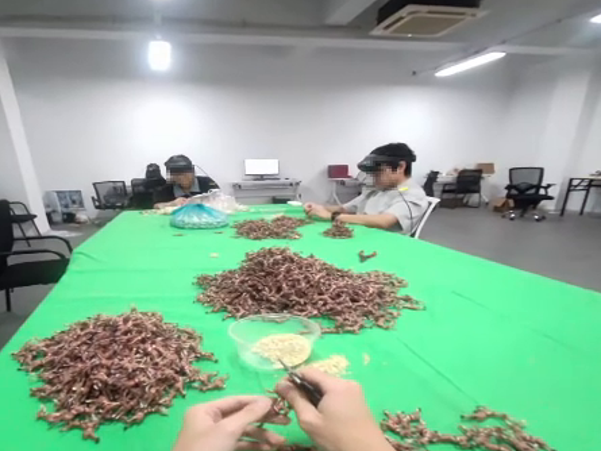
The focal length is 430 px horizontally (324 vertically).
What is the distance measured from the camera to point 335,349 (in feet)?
2.19

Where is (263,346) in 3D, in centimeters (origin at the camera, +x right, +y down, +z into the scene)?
(-6.0, 25.7, 65.0)

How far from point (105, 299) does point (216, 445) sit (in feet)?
2.34

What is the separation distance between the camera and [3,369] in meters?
0.57

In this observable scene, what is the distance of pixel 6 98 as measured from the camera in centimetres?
483.8

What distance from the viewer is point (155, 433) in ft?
1.41

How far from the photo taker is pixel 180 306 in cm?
87.2

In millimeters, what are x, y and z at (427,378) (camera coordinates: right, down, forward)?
(176, 282, 576)

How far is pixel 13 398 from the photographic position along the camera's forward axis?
490 mm

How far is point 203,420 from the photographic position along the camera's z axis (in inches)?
14.13

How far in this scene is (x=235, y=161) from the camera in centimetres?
682.0

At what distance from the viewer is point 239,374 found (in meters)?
0.58

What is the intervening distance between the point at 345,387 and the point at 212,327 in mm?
429

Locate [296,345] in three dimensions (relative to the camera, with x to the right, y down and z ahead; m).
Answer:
(-0.007, 0.252, 0.652)
